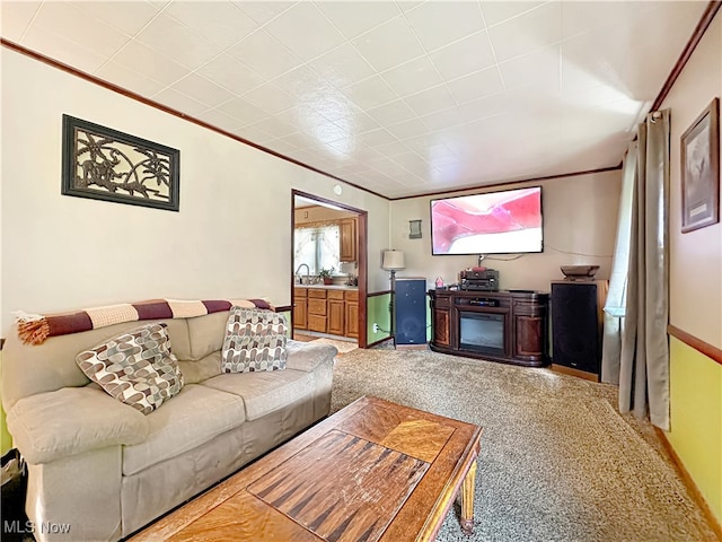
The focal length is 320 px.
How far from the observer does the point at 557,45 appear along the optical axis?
1729 millimetres

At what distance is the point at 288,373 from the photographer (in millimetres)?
2234

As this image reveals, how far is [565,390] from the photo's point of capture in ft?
10.2

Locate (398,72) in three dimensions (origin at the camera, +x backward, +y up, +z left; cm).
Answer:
(-197, 121, -23)

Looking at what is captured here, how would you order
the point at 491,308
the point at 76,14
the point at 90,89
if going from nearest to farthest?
the point at 76,14 → the point at 90,89 → the point at 491,308

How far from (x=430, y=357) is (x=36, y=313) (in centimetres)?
380

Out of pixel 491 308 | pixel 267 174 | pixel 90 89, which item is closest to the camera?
pixel 90 89

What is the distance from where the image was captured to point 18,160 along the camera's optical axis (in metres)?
1.79

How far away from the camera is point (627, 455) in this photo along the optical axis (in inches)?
79.4

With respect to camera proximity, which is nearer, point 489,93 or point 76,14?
point 76,14

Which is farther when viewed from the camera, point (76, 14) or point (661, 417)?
point (661, 417)

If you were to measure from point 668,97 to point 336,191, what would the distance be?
10.3 feet

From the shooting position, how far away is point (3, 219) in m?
1.74

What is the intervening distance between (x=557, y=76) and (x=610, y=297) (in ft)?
7.17

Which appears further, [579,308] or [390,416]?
[579,308]

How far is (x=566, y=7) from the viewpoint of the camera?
1.48 meters

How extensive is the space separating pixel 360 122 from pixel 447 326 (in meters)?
2.95

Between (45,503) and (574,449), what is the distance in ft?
8.91

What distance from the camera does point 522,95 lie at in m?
2.22

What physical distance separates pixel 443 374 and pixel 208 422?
260 cm

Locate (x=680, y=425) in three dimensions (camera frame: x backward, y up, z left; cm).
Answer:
(-189, -90, -188)

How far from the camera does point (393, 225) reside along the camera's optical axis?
17.8 ft

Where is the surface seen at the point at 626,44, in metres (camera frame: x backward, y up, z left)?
(-1.72, 1.21, -1.42)
